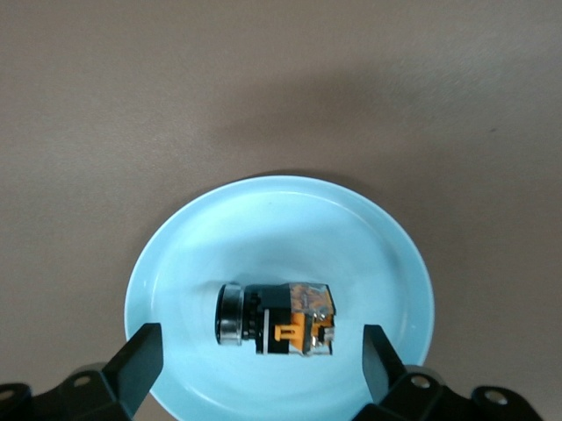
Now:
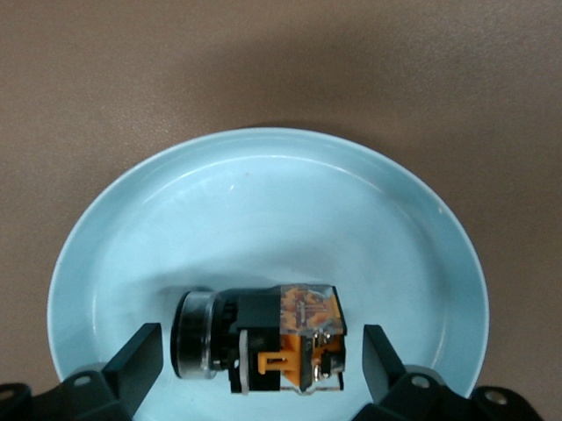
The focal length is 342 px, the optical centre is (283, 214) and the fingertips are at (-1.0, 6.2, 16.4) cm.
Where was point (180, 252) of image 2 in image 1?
[218, 256]
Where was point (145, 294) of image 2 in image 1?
[191, 286]
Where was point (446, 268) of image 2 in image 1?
[405, 275]
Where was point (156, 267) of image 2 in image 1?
[200, 268]
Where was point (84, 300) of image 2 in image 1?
[148, 290]
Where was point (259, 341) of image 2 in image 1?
[277, 317]
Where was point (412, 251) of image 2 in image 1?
[382, 262]
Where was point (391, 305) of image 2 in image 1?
[366, 299]
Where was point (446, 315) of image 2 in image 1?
[405, 308]
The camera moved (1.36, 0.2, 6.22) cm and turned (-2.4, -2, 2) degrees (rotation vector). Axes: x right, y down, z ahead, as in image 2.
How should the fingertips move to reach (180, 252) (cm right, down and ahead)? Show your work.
Same point in image 1: (218, 256)
Lens distortion: small
Corrected for the turn = (218, 256) rotated by (2.4, 2, -2) degrees = (232, 243)
Parallax in x = 232 - 180 = 52 px
Pixels from centre = 232 - 283 = -51 px
Depth = (focal length * move right - pixels from centre * move ahead) / parallax = (342 * 1.36 - (-51) * 6.22) / 52 = (465.12 - (-317.22)) / 52 = 782.34 / 52 = 15.0 cm
Right of the camera = (x - centre x) * depth / focal length = (180 - 283) * 15.0 / 342 = -4.5 cm
Down from the camera = (y - centre y) * depth / focal length = (252 - 214) * 15.0 / 342 = 1.7 cm
Offset = (right, down, depth) - fingertips = (-4.5, 1.7, 15.0) - (-1.0, 6.2, 16.4) = (-3.5, -4.5, -1.4) cm
Is that point where the fingertips would close? no
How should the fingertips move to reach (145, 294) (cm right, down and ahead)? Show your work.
Same point in image 1: (191, 286)
Lens distortion: small
Corrected for the turn = (191, 286) rotated by (2.4, 2, -2) degrees = (207, 274)
Parallax in x = 207 - 145 = 62 px
Pixels from centre = 207 - 283 = -76 px
Depth = (focal length * move right - pixels from centre * move ahead) / parallax = (342 * 1.36 - (-76) * 6.22) / 62 = (465.12 - (-472.72)) / 62 = 937.84 / 62 = 15.1 cm
Right of the camera = (x - centre x) * depth / focal length = (145 - 283) * 15.1 / 342 = -6.1 cm
Down from the camera = (y - centre y) * depth / focal length = (294 - 214) * 15.1 / 342 = 3.5 cm
Offset = (right, down, depth) - fingertips = (-6.1, 3.5, 15.1) - (-1.0, 6.2, 16.4) = (-5.1, -2.7, -1.3) cm
Is that point where the fingertips would close? no
